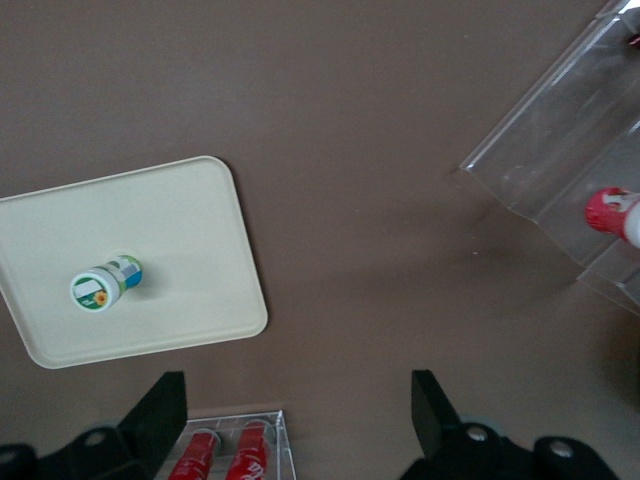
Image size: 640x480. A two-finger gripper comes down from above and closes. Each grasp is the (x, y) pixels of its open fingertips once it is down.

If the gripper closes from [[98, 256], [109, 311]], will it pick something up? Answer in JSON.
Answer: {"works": true}

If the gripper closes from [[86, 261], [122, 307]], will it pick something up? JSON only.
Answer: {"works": true}

